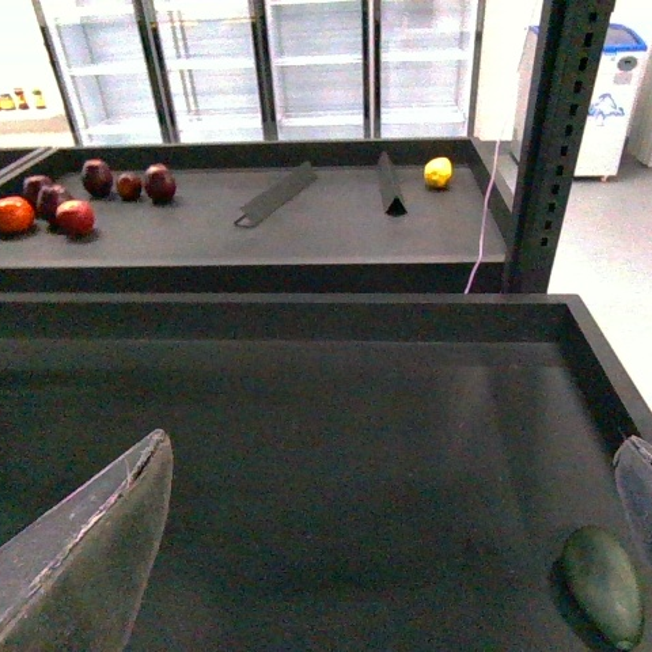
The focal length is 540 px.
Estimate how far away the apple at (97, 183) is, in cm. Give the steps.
Real size ~ 8.9 cm
Edge pixels: (97, 159), (97, 197)
Apparent size = 197 - 159 = 38 px
Distance from the camera = focal length * real size / apparent size = 540 * 8.9 / 38 = 126.5 cm
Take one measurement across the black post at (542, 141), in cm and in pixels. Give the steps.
Real size ~ 6.8 cm
Edge pixels: (523, 137), (577, 150)
Apparent size = sqrt((577 - 523)**2 + (150 - 137)**2) = 56 px
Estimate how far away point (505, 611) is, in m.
0.463
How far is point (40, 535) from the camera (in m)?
0.072
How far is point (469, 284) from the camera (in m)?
0.841
